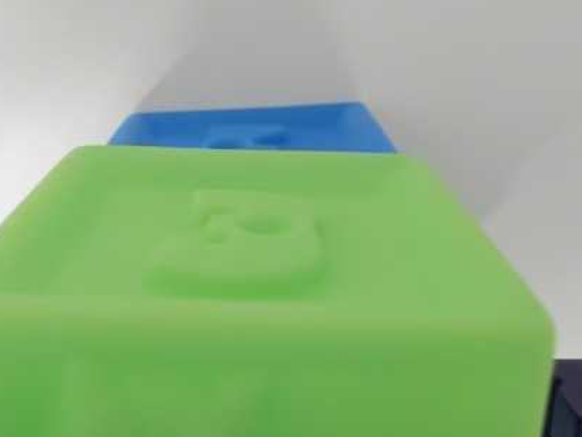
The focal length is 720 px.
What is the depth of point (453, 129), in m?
0.164
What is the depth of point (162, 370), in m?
0.065
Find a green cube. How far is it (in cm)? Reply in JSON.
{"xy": [195, 337], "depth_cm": 6.5}
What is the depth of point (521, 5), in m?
0.156
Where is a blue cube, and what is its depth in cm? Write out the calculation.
Pixel: (346, 126)
Opposite edges: (125, 121), (381, 127)
Span in pixels = √((381 − 125)² + (127 − 121)²) = 256 px
True span ≈ 5.5 cm
Depth = focal length × true span / span in pixels = 720 × 5.5 / 256 = 15.5 cm
